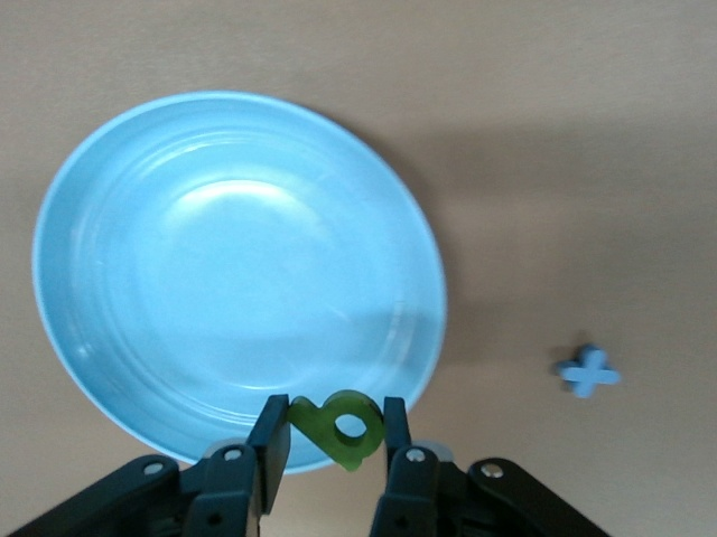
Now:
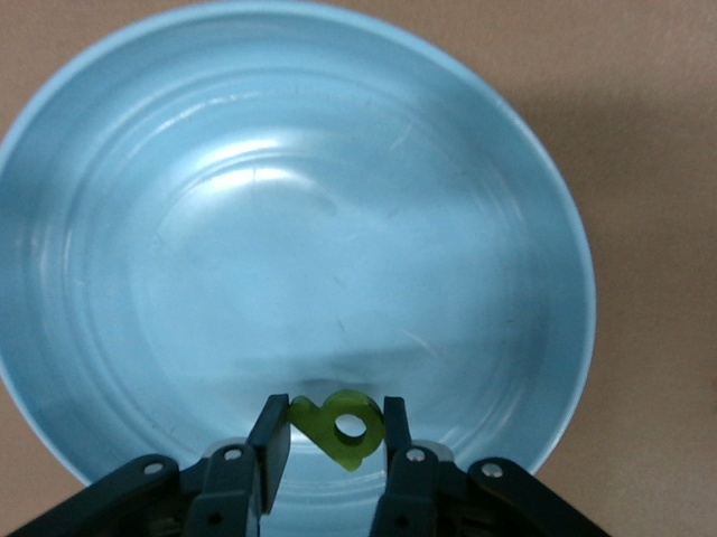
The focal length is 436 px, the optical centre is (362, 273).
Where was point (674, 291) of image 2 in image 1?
[516, 284]
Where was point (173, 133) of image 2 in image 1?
[170, 163]
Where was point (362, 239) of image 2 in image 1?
[299, 240]
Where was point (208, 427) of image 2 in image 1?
[188, 373]
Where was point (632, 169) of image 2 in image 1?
[482, 199]
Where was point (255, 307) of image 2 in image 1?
[224, 285]
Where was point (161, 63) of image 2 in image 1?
[164, 121]
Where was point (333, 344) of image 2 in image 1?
[279, 313]
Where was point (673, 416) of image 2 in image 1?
[523, 376]
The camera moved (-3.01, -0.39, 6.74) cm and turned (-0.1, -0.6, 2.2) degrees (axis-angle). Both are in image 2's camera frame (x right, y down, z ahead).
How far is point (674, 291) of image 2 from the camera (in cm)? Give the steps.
Same point in image 1: (516, 284)
Lens distortion: small
Without the rotation = (516, 284) rotated by (0.1, 0.6, -2.2) degrees = (521, 277)
Disparity in x = 521 - 674 = -153 px
Pixels from centre = 521 - 362 = 159 px
Depth = (focal length * move right - pixels from centre * move ahead) / disparity = (436 * (-3.01) - 159 * 6.74) / (-153) = (-1312.36 - 1071.66) / (-153) = -2384.02 / (-153) = 15.6 cm
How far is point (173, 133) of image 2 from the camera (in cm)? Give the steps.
Same point in image 1: (170, 163)
Lens distortion: small
Without the rotation = (170, 163) rotated by (0.1, 0.6, -2.2) degrees = (171, 170)
Disparity in y = 170 - 133 = 37 px
Pixels from centre = 170 - 273 = -103 px
Depth = (focal length * move down - pixels from centre * move ahead) / disparity = (436 * (-0.39) - (-103) * 6.74) / 37 = (-170.04 - (-694.22)) / 37 = 524.18 / 37 = 14.2 cm
